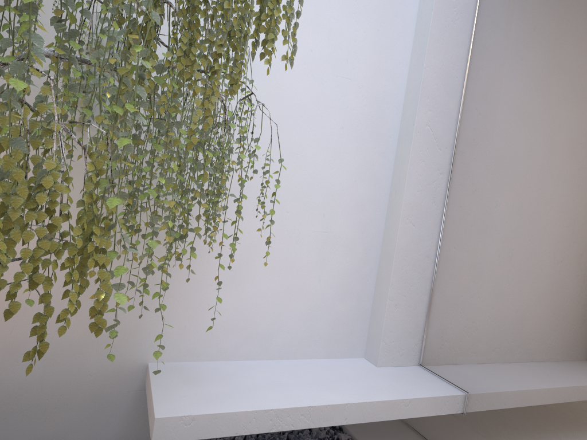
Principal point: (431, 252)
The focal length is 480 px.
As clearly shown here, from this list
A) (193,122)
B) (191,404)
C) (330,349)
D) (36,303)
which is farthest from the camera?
(330,349)

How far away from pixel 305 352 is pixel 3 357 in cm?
133

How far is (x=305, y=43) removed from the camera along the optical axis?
258 centimetres

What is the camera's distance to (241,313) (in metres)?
2.57

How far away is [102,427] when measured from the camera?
229 cm

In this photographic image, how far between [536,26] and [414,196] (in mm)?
1094

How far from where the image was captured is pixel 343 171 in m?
2.78

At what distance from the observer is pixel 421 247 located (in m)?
2.89

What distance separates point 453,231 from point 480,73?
93cm

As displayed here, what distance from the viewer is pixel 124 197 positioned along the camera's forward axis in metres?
1.35

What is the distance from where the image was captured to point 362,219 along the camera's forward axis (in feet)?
9.42

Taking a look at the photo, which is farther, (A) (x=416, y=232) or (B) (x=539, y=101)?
(A) (x=416, y=232)

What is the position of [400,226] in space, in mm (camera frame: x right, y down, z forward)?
(-170, -154, 2802)

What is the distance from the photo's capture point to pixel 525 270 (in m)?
2.30

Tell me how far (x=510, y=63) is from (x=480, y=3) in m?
0.58

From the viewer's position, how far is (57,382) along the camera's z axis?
2176mm

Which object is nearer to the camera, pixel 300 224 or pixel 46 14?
pixel 46 14

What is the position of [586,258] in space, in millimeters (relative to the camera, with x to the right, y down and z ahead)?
(656, 23, 2013)

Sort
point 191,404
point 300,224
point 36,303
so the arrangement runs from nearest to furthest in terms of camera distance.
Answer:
1. point 191,404
2. point 36,303
3. point 300,224

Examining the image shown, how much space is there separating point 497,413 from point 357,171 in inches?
61.1

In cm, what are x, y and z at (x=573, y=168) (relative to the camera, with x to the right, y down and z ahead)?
(63, -37, 212)

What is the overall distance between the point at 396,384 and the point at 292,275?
2.76 ft
